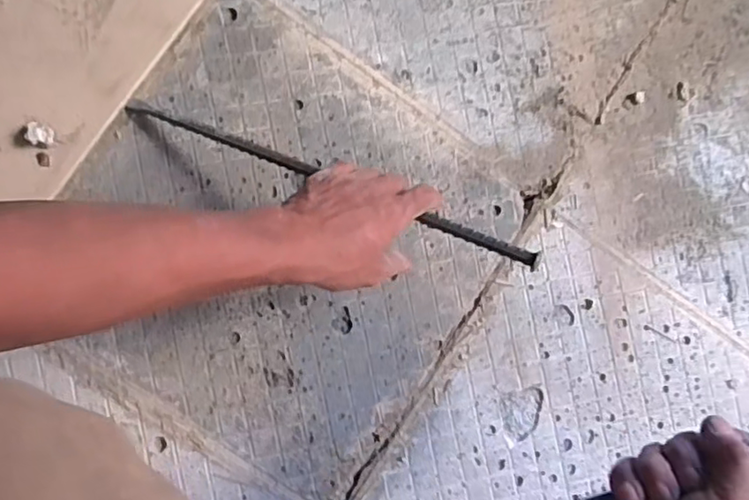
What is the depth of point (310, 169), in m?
0.505
